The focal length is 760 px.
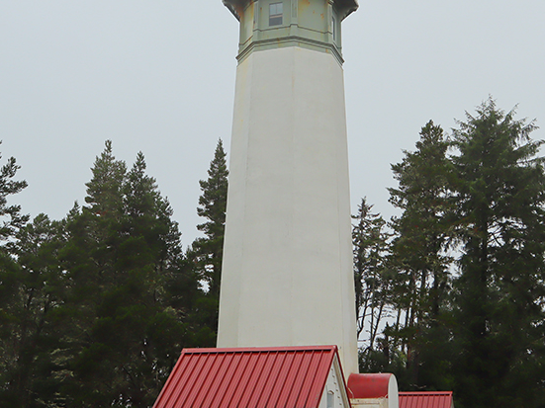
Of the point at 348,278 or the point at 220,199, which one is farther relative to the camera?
the point at 220,199

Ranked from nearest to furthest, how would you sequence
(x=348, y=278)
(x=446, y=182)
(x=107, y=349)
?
(x=348, y=278) → (x=107, y=349) → (x=446, y=182)

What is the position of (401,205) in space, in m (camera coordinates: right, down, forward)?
(7.80, 0.11, 45.96)

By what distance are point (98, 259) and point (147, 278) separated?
11.0 ft

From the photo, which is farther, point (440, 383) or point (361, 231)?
point (361, 231)

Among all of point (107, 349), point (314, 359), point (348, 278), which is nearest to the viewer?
point (314, 359)

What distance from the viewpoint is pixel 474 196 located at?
139ft

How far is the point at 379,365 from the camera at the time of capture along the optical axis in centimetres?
4263

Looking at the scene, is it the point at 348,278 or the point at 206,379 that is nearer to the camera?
the point at 206,379

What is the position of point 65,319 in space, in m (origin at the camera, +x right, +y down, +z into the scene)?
(-9.75, 5.45, 36.35)

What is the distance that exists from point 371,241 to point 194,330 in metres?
12.5

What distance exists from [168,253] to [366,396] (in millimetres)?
20168

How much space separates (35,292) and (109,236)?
18.9 ft

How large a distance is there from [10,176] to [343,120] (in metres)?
15.5

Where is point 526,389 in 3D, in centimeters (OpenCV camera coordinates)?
(1304, 953, 3896)

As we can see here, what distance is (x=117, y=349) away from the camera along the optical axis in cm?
3594

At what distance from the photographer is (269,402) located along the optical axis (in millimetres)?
17689

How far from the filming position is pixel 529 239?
4193cm

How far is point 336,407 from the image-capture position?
753 inches

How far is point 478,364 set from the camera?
1561 inches

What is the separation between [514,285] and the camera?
40616mm

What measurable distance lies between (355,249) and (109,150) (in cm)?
1823

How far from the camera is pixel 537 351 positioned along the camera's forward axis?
40080mm
